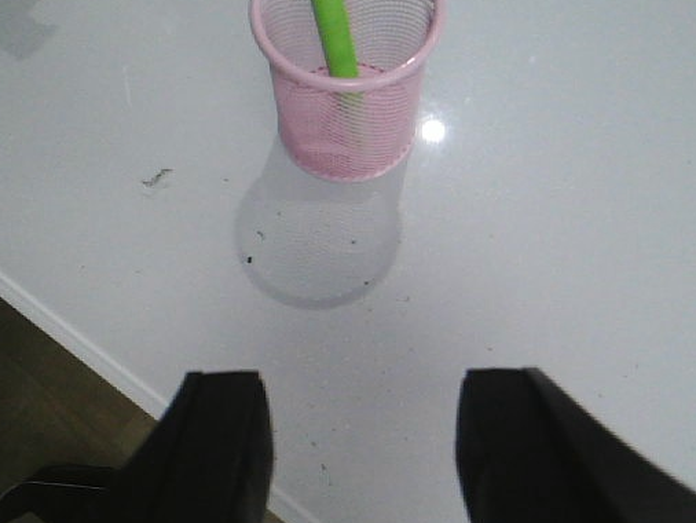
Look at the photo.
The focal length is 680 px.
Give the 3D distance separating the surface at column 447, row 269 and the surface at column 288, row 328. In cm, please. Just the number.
9.2
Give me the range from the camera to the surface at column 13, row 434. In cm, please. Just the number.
109.4
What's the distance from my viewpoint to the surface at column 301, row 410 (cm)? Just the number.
34.3
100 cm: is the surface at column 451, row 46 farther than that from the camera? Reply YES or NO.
NO
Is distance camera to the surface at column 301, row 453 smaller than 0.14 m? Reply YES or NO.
NO
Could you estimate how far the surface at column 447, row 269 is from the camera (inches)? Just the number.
14.6
